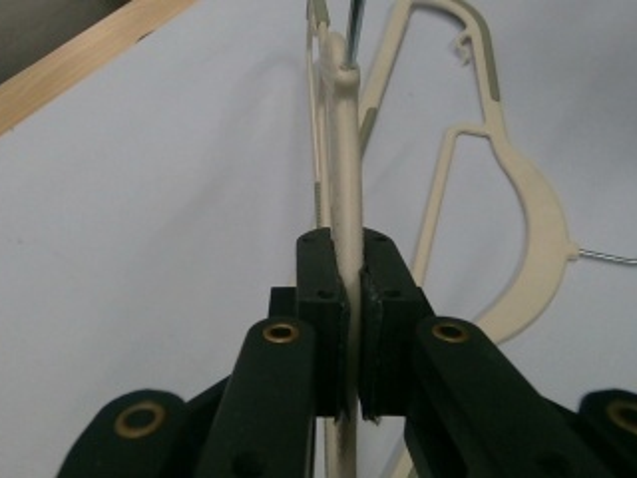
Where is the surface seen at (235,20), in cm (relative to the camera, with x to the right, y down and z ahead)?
(-6.8, -17.9, 35.0)

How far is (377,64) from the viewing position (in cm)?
30.3

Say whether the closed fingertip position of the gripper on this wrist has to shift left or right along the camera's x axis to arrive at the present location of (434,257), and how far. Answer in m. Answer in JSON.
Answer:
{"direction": "right", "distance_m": 0.056}

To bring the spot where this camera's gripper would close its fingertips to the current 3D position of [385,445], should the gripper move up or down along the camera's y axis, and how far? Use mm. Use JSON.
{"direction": "down", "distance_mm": 78}

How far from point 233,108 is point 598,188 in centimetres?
22.6

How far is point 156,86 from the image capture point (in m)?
0.31

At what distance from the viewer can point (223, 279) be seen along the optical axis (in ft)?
0.74

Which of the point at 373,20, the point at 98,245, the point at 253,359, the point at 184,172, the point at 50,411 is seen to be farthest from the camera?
the point at 373,20

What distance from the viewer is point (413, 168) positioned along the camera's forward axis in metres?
0.26

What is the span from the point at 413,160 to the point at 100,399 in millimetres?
210

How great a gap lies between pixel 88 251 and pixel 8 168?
10.3 centimetres

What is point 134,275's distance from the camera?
0.754 feet

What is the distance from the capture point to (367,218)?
24.1cm

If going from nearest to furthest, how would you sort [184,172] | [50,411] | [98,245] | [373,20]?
[50,411], [98,245], [184,172], [373,20]

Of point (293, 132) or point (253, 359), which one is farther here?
point (293, 132)

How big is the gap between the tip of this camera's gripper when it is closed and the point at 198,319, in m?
0.12

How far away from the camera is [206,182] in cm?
26.2

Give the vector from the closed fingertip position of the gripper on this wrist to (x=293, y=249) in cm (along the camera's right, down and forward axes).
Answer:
(-1.7, -0.2, 11.8)

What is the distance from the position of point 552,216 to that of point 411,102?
0.11 m

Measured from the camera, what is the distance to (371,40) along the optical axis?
0.32m

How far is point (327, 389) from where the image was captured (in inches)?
3.04

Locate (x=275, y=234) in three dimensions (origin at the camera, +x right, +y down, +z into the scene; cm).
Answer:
(-2.4, -0.3, 23.8)

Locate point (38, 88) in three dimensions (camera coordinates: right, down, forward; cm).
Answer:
(-23.9, -12.8, 35.4)

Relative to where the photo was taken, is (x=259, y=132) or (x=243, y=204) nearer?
(x=243, y=204)

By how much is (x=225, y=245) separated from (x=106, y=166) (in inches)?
4.26

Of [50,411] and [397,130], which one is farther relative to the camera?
[397,130]

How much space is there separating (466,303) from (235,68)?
232mm
